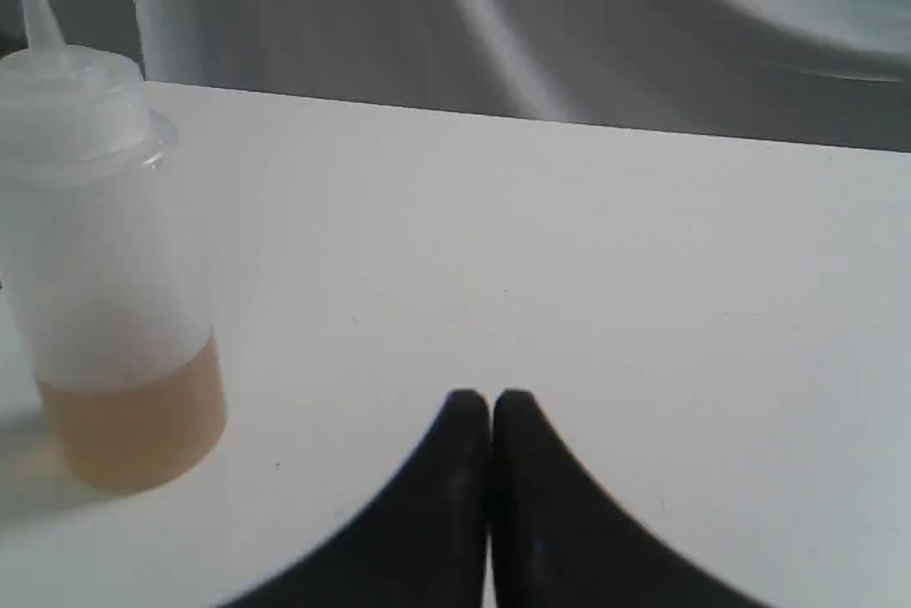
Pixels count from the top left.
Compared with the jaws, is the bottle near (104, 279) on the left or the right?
Left.
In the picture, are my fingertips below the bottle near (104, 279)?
Yes.
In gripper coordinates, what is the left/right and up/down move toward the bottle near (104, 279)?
13.4cm left and 2.9cm down.
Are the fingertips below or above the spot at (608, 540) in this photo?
Above.
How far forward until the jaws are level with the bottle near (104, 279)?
Around 15.1cm.
